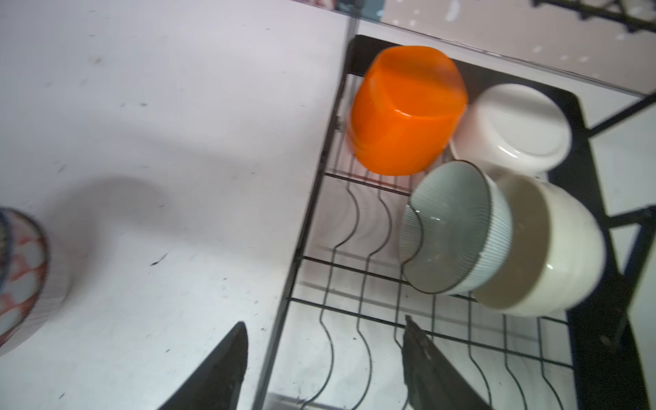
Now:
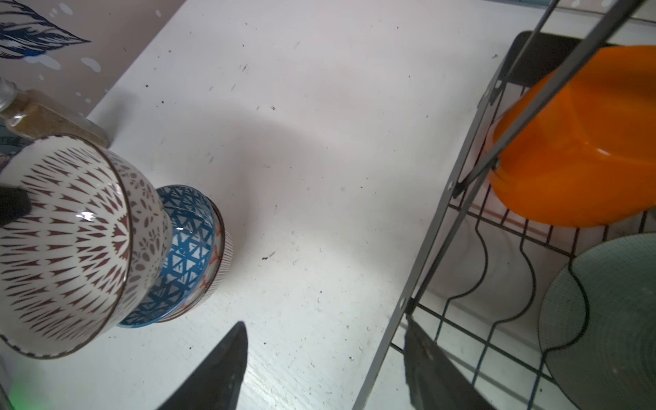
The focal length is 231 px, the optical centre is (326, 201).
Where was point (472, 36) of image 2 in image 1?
[327, 39]
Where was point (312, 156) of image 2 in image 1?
[195, 151]
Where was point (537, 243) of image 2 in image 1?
[388, 191]
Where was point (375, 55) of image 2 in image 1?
[247, 52]
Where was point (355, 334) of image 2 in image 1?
[263, 305]
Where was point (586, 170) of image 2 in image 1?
[396, 128]
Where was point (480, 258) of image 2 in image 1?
[353, 211]
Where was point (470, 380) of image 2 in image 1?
[360, 306]
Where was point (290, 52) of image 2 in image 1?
[154, 46]
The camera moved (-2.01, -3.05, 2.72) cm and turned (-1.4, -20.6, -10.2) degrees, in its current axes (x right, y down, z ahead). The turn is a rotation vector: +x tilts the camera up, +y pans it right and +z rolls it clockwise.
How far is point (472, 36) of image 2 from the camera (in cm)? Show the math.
Match in image 1: (327, 39)
Lens distortion: small, but non-square pixels can throw off triangulation
Depth by eye: about 30.2 cm
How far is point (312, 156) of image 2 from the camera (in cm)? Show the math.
Match in image 1: (195, 151)
Lens distortion: small
Without the rotation = (195, 151) rotated by (1.4, 20.6, 10.2) degrees = (299, 138)
Shift in y = 138 - 156 = -18 px
Pixels from centre = 138 - 201 = -63 px
Depth = (focal length * move down - pixels from centre * move ahead) / shift = (231 * (-3.05) - (-63) * 2.72) / (-18) = (-704.55 - (-171.36)) / (-18) = -533.19 / (-18) = 29.6 cm
